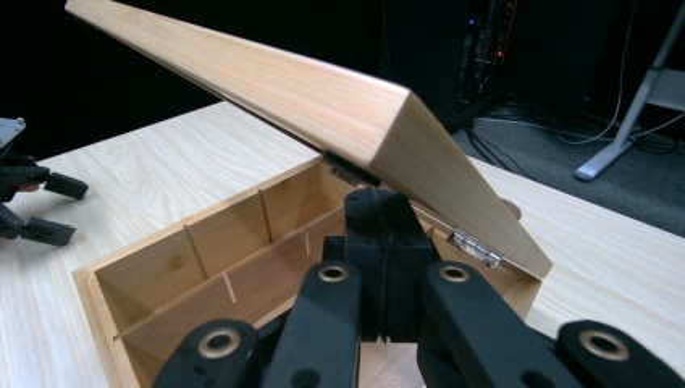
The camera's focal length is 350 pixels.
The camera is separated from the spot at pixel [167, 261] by 0.28 metres.
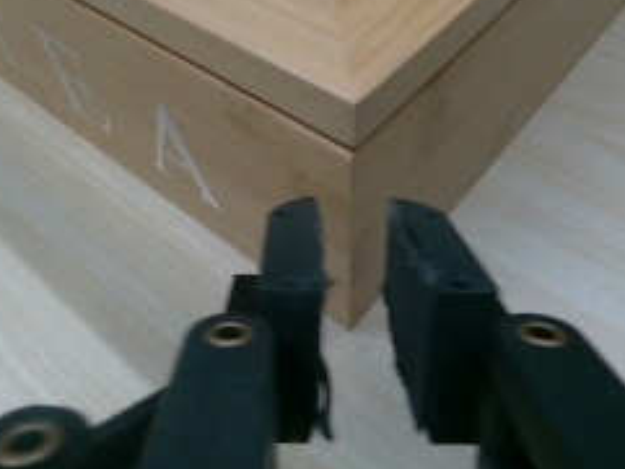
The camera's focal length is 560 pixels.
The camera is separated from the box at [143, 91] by 0.15 metres.
